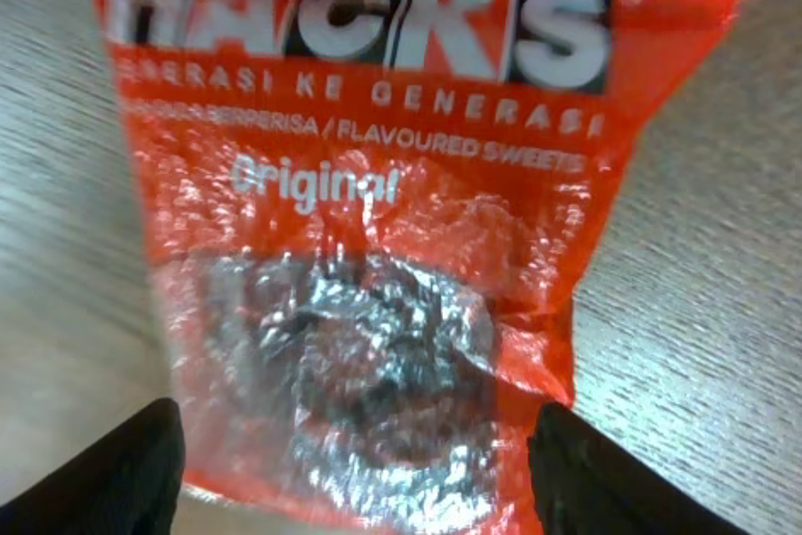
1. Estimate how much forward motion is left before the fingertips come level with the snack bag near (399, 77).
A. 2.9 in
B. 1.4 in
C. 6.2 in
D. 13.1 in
B. 1.4 in
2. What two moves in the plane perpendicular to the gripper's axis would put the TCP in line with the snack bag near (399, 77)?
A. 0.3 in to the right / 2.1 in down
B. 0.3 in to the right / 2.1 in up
B. 0.3 in to the right / 2.1 in up
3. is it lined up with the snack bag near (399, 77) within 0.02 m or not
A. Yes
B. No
B. No
